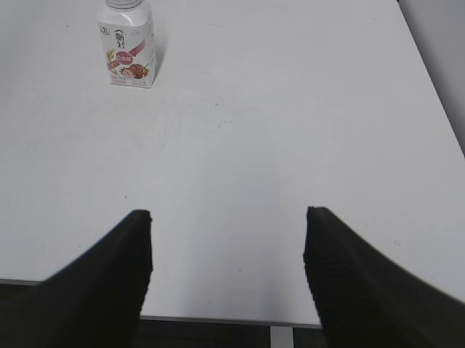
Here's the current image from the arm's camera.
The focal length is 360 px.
1. Lateral offset direction of the bottle relative to the TCP: left or right?
left
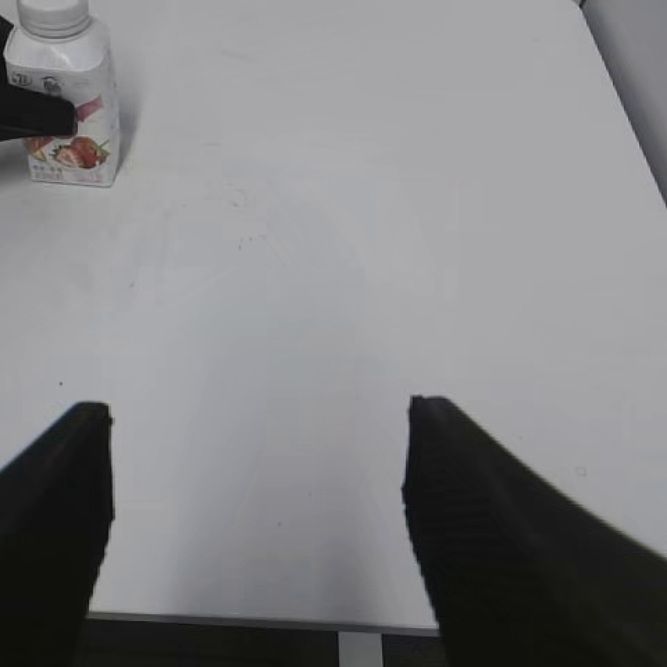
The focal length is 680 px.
2. Lateral offset direction of the bottle relative to the TCP: left or right?
left
